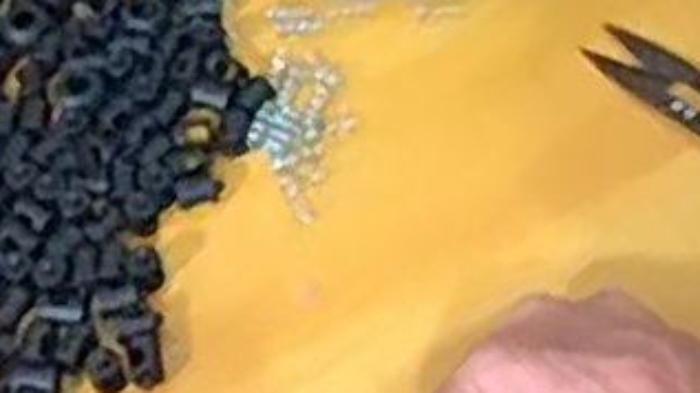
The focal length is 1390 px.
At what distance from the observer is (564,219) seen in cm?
41.9

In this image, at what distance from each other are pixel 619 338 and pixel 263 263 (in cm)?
11.8

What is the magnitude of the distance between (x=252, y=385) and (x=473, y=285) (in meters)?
0.07

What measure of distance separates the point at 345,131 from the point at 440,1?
65mm

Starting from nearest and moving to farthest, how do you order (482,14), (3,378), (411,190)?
1. (3,378)
2. (411,190)
3. (482,14)

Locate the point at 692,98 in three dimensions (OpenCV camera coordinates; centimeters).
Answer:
(11.0, -3.1, 45.0)

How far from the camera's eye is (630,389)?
1.059ft

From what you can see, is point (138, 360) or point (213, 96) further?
point (213, 96)

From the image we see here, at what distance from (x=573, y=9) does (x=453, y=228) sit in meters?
0.11

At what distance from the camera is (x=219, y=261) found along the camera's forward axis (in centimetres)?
41.2

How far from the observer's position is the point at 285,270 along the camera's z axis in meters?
0.41

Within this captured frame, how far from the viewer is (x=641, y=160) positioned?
43.9cm

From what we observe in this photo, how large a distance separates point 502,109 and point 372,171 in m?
0.05

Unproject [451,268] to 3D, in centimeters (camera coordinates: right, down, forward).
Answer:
(3.0, 2.1, 40.8)

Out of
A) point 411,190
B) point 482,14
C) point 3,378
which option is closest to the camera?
point 3,378

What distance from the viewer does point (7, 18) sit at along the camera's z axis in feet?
1.52

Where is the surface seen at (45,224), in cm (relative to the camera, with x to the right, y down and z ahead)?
(-9.0, 0.8, 41.0)

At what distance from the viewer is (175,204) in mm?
420

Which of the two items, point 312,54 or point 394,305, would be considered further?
point 312,54

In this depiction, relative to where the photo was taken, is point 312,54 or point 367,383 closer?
point 367,383

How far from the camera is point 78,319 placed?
1.290 feet

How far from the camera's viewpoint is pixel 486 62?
0.46m

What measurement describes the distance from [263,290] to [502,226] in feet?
0.24
